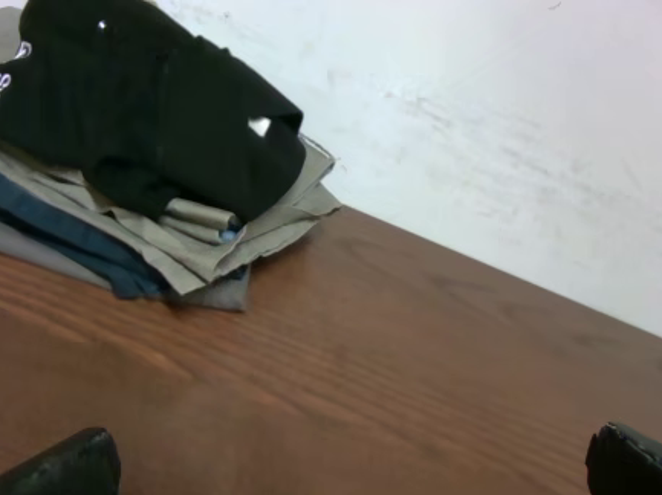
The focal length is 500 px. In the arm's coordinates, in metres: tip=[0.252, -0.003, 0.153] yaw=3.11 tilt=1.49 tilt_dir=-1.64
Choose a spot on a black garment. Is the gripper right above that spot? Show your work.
Black garment: pixel (123, 98)
Spot straight below the gripper: below the image
Gap right in the image ≈ -0.144 m
Gap up in the image ≈ 0.277 m
Image right, in the arm's axes = (cos(yaw), sin(yaw)) = (cos(3.11), sin(3.11)) = (-1.000, 0.032)
Image up, in the arm's axes = (-sin(yaw), cos(yaw)) = (-0.032, -1.000)
Move = gap right × image right + gap up × image up = -0.144 × (-1.000, 0.032) + 0.277 × (-0.032, -1.000) = (0.135, -0.282) m
Target = tip + move = (0.252, -0.003) + (0.135, -0.282) = (0.387, -0.285) m
Length of the move = √(0.135² + (-0.282)²) = 0.313 m
Lined up (within 0.02 m)? 0.313 ≥ 0.02, so no
